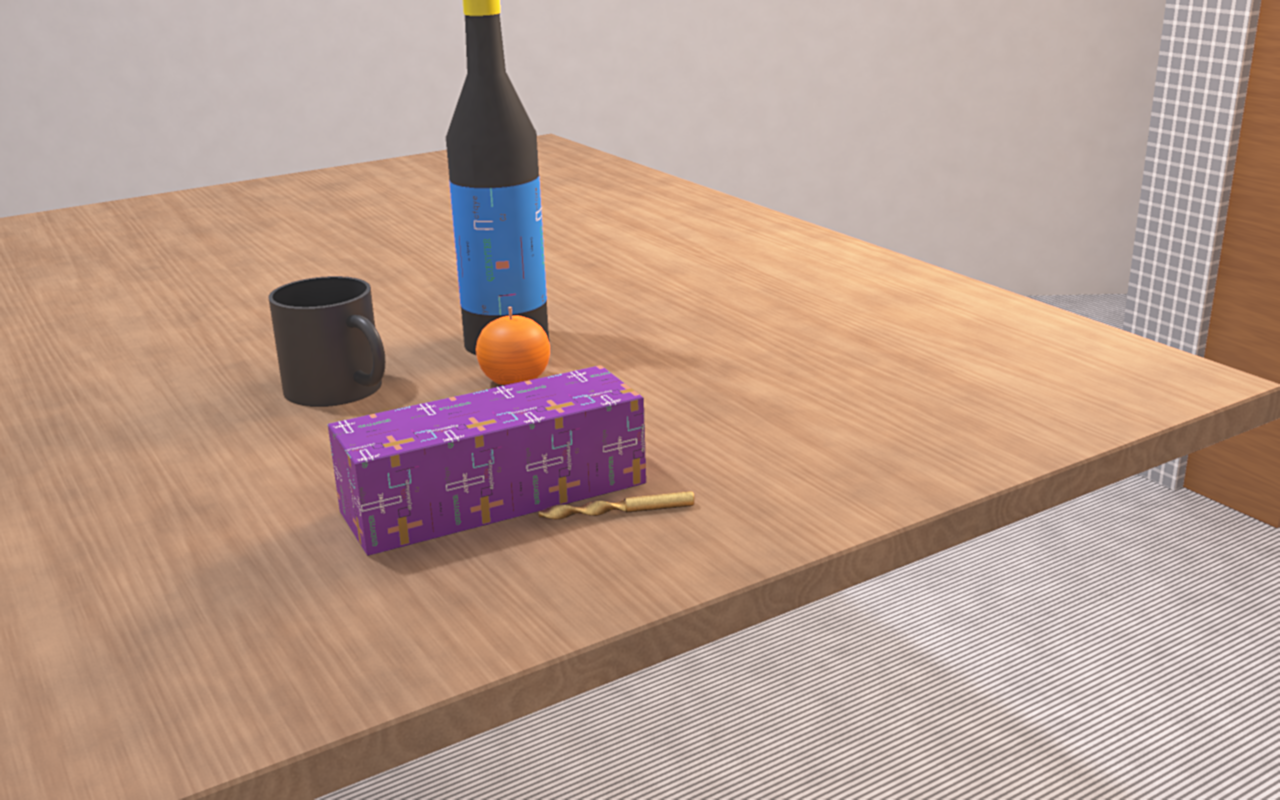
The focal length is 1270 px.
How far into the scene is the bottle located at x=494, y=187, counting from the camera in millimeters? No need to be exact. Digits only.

1043

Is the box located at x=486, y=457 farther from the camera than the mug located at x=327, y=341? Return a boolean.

false

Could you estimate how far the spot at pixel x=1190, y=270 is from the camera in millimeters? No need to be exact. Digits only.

2652

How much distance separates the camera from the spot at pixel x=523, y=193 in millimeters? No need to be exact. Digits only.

1055

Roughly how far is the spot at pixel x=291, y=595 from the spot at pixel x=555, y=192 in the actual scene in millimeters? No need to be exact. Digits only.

949

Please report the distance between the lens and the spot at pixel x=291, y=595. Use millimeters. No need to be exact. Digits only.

761

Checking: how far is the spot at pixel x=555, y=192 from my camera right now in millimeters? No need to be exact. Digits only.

1624

